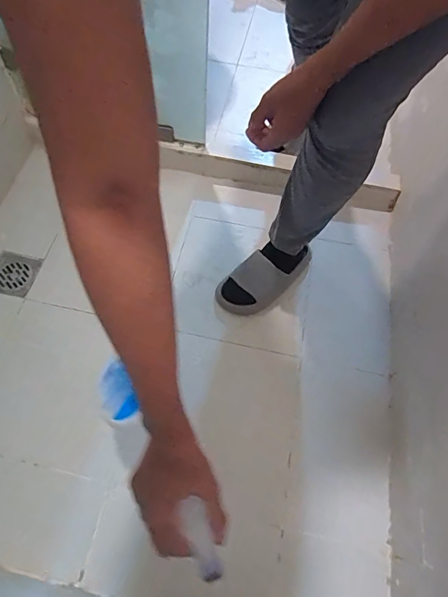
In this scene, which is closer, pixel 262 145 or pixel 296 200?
pixel 262 145

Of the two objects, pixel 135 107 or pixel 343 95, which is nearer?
pixel 135 107

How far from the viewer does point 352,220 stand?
0.990 m

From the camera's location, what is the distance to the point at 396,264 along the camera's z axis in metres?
0.877

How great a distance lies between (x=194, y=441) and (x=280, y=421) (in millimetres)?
440

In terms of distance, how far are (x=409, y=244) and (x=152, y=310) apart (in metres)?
0.691

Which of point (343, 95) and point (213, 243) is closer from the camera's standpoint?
point (343, 95)

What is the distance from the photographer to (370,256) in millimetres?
977

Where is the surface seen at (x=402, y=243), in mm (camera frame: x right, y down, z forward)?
(387, -124, 874)

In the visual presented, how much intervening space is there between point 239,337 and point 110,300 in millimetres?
564

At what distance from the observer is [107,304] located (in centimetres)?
30.5

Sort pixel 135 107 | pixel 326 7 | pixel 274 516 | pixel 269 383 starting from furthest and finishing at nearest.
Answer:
pixel 269 383 > pixel 274 516 > pixel 326 7 > pixel 135 107

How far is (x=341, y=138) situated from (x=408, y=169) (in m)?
0.475

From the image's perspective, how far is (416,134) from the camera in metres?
0.861

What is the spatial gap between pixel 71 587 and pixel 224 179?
2.910 feet

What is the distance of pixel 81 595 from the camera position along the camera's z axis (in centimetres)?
61.4

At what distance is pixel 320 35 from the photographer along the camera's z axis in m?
0.615

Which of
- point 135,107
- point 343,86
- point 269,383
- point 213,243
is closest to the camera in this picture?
point 135,107

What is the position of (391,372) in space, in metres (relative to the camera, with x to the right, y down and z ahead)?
(0.330, 0.144, 0.806)

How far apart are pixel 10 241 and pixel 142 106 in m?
0.871

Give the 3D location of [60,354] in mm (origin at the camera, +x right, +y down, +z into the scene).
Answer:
(-343, 114, 816)

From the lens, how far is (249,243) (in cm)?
93.3

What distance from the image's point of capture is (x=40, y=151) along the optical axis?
1.018 m
